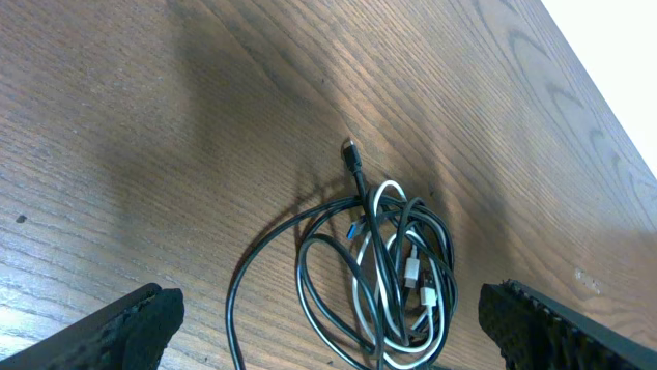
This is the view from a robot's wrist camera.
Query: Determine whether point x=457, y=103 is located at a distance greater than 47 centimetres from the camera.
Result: No.
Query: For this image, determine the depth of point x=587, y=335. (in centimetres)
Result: 6.3 centimetres.
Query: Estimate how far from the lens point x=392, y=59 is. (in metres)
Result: 0.289 metres.
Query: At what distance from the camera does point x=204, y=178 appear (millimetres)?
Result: 200 millimetres.
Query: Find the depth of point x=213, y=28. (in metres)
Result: 0.208 metres.
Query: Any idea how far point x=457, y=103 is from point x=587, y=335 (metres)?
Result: 0.303 metres.
